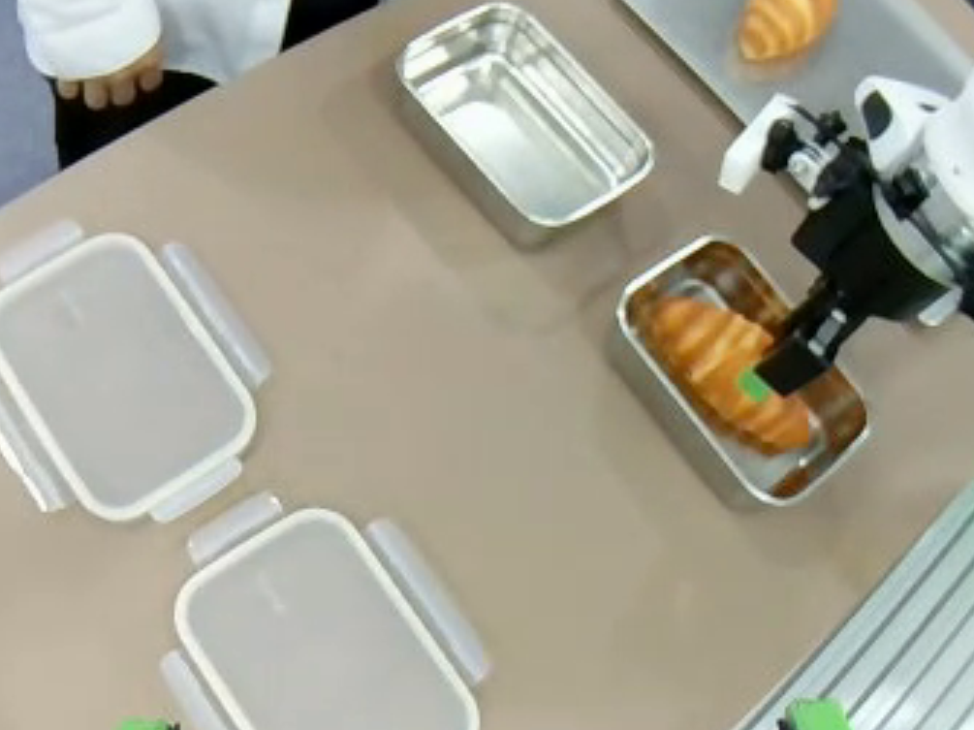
Which of the golden croissant-shaped bread at column 789, row 10 or the container at column 545, row 152 would a compact lightbox less easily hold for photographing?
the container
Which one is the better candidate to cover up the other by being placed over it, the container at column 545, row 152 or the golden croissant-shaped bread at column 789, row 10?
the container
